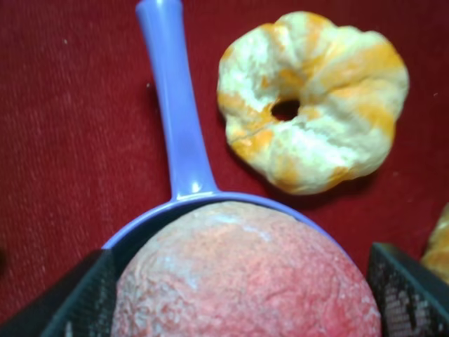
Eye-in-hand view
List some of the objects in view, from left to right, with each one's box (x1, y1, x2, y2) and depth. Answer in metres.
1. purple toy pan: [103, 0, 338, 277], 0.206 m
2. yellow brown toy bread: [217, 12, 409, 194], 0.239 m

